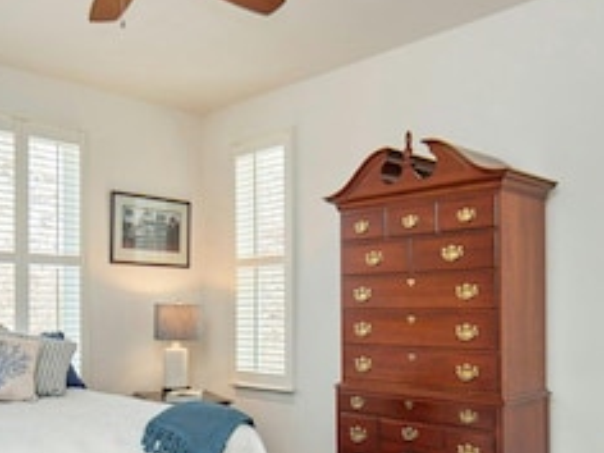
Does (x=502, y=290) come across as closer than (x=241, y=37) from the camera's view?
Yes

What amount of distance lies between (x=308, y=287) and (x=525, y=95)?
5.85 feet

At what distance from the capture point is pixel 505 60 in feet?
12.4

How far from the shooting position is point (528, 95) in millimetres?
3689

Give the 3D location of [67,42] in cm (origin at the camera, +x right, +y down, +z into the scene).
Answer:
(-135, -103, 407)

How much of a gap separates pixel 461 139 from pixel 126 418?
234cm

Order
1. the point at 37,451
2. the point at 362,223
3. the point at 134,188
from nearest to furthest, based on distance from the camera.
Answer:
the point at 37,451
the point at 362,223
the point at 134,188

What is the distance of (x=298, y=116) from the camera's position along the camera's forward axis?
484cm

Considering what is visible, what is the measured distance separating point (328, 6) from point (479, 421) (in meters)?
2.18

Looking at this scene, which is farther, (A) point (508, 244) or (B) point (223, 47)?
(B) point (223, 47)

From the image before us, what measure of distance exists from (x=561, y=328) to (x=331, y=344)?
1518 millimetres

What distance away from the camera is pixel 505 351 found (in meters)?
3.11

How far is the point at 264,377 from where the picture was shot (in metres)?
4.81

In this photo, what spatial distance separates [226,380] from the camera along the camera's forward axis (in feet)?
16.7

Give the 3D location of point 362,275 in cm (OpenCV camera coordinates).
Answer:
(31, 28, 369)

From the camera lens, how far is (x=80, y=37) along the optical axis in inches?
157

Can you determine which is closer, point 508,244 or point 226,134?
point 508,244

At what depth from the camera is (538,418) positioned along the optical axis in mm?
3298

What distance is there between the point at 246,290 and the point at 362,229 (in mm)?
1554

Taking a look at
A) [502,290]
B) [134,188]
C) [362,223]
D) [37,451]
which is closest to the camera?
[37,451]

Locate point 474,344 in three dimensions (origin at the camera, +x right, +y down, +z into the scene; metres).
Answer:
(0.79, 0.56, 3.18)

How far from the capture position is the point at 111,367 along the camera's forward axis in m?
4.74

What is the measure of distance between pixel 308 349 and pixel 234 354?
75 centimetres
